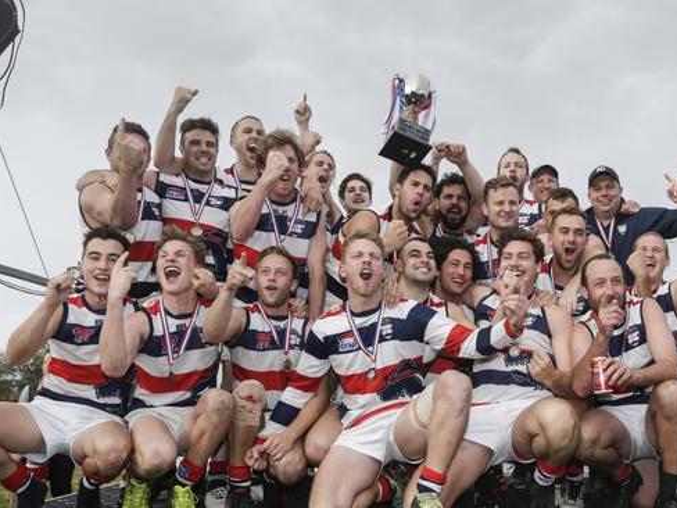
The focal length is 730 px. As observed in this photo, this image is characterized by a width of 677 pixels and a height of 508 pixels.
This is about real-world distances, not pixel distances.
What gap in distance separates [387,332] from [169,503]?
1586 mm

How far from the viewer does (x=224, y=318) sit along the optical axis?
425 cm

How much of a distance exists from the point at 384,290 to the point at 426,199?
5.19 feet

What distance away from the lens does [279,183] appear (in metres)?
5.28

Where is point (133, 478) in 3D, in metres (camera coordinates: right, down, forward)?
(-1.13, 1.24, 4.12)

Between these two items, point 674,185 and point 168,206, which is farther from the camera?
point 168,206

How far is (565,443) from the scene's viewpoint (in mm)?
3771

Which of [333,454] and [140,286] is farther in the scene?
[140,286]

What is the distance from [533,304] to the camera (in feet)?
14.4

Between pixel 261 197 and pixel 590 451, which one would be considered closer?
pixel 590 451

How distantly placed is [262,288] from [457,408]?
1591 millimetres

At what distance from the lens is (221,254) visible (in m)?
5.40

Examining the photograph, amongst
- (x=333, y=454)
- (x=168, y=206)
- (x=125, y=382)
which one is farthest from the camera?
(x=168, y=206)

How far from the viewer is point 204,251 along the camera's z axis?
4813 millimetres

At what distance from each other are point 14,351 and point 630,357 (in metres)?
3.55

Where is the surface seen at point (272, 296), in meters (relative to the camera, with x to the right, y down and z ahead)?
(-0.41, 0.27, 4.65)

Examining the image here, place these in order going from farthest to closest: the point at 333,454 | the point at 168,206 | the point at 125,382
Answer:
1. the point at 168,206
2. the point at 125,382
3. the point at 333,454

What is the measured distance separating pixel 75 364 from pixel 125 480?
75 cm

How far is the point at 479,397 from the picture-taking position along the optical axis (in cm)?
423

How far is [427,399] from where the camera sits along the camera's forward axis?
3778 mm

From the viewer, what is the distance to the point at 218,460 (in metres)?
4.47

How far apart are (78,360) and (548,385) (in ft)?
9.02

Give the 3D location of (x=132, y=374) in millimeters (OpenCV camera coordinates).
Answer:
(-1277, 746, 4642)
